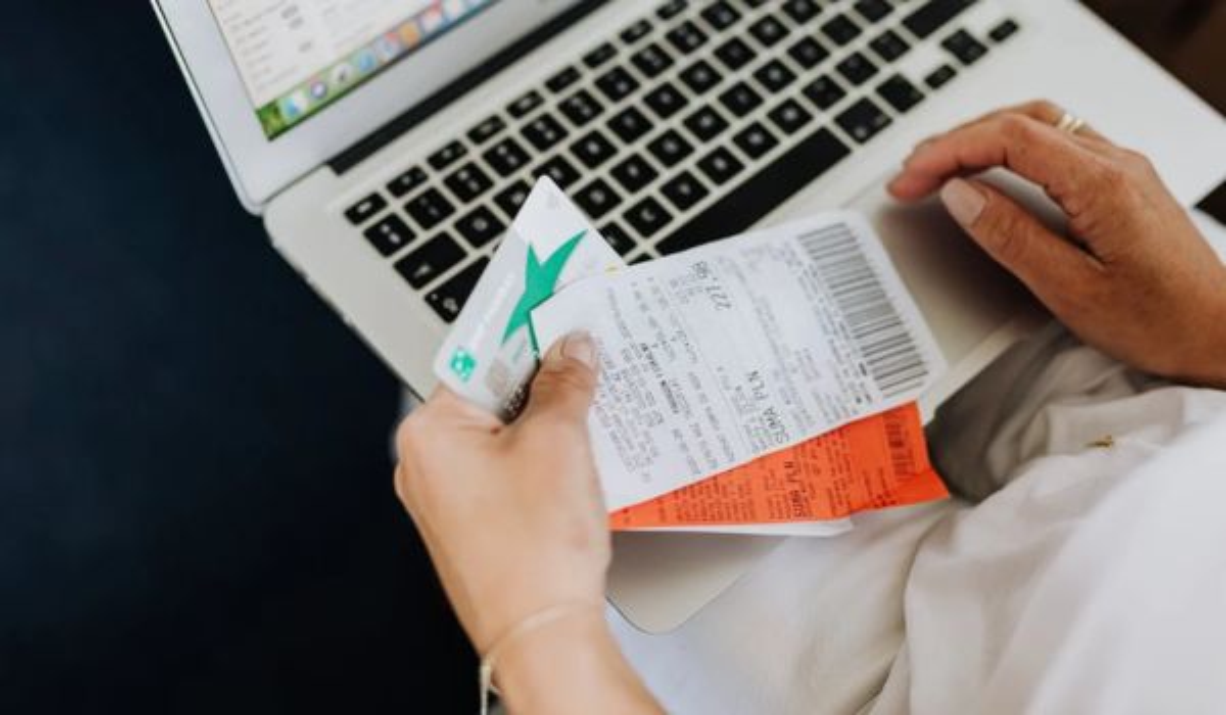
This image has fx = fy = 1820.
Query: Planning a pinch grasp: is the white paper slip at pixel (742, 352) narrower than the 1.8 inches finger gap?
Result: No
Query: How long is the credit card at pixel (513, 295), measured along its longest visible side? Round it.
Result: Approximately 3 inches.
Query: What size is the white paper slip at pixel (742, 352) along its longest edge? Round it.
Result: I make the white paper slip at pixel (742, 352) about 5 inches.
